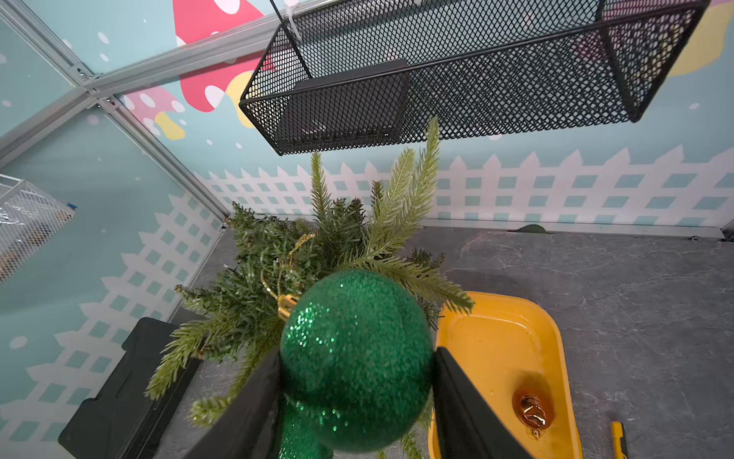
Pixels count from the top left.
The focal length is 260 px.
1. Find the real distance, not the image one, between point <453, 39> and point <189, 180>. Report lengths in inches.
30.4
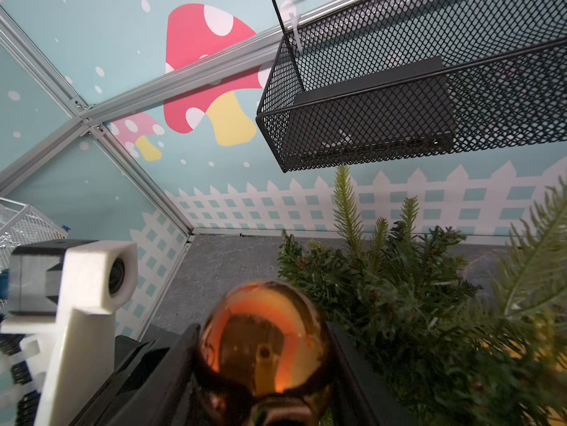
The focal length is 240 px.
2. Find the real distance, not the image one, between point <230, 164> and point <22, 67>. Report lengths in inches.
18.0
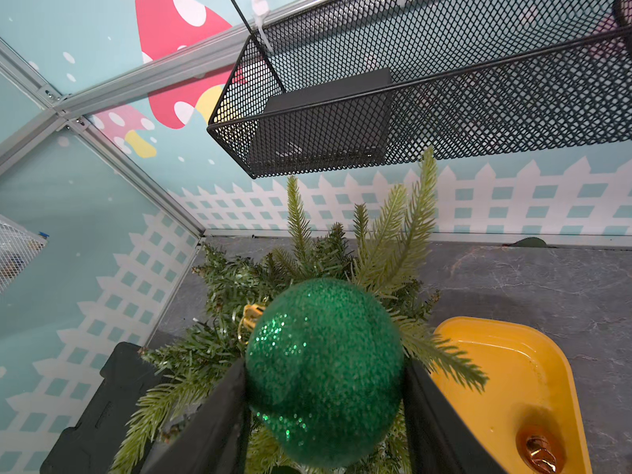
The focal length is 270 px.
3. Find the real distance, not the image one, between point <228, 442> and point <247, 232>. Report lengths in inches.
30.2
